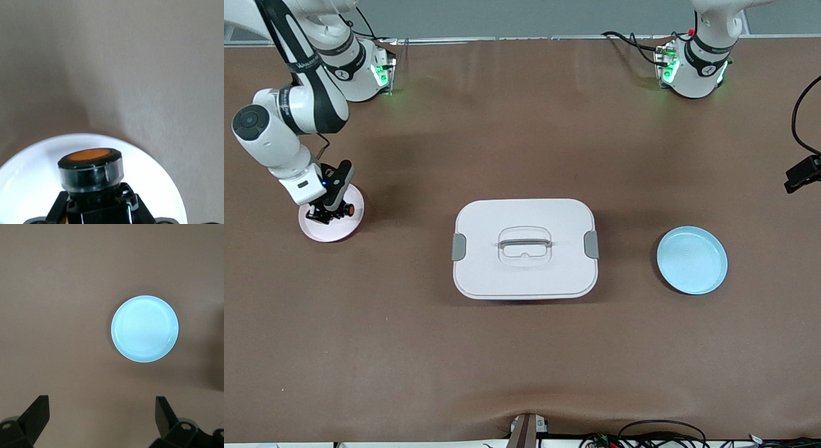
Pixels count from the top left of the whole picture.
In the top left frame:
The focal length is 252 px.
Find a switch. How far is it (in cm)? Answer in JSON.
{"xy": [91, 175], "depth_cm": 12.5}
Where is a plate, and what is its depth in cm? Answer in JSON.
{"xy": [19, 190], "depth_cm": 22.0}
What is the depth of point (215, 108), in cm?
23.6
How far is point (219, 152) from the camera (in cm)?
24.0
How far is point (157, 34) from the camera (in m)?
0.226
